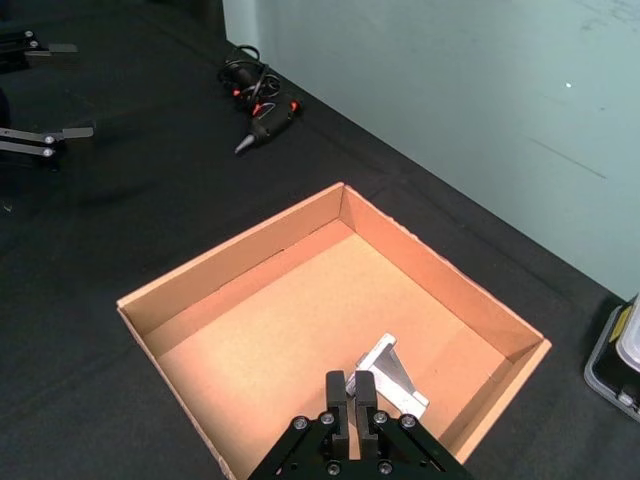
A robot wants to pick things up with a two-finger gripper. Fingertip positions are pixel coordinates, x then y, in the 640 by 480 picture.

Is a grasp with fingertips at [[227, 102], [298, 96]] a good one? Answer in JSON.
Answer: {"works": true}

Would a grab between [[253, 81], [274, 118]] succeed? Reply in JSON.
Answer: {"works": false, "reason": "too_narrow"}

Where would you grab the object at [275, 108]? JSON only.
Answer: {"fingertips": [[228, 98], [292, 93]]}

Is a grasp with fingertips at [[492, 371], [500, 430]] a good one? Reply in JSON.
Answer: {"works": false, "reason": "slips"}

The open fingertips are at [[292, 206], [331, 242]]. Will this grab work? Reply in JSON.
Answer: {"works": true}

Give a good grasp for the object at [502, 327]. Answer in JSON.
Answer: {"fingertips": [[465, 373], [523, 434]]}

